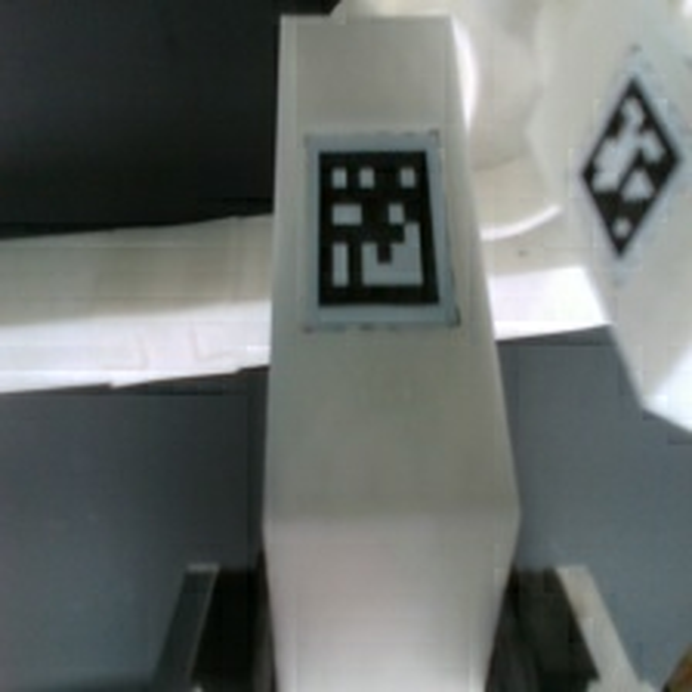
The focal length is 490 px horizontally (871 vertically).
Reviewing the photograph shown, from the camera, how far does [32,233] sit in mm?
197

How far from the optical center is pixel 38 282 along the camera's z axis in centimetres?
18.8

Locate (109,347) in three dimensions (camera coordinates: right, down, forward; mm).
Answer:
(-91, 1, 184)

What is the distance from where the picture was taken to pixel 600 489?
295 millimetres

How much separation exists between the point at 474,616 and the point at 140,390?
202mm

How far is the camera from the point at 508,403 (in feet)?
0.843

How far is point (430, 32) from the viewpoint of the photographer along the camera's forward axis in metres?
0.099

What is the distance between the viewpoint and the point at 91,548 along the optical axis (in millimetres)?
294

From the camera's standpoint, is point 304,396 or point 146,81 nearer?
point 304,396

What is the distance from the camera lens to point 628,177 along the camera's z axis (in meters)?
0.120

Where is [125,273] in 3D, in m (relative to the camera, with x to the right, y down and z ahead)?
(-0.087, -0.015, 0.189)

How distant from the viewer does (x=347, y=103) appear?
0.306ft

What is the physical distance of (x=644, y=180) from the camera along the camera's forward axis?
4.59 inches

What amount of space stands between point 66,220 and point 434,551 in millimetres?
182

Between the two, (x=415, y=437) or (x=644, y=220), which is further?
(x=644, y=220)

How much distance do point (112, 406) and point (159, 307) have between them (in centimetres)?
8.2

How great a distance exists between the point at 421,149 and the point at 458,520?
40 millimetres

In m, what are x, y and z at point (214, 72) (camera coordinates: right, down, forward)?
(-0.048, -0.053, 0.173)

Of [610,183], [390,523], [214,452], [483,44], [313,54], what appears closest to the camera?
[390,523]

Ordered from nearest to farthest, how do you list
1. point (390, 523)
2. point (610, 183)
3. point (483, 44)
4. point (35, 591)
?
point (390, 523) < point (610, 183) < point (483, 44) < point (35, 591)

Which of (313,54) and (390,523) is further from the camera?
(313,54)

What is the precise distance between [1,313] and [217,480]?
0.387ft

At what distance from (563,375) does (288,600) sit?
0.693 feet
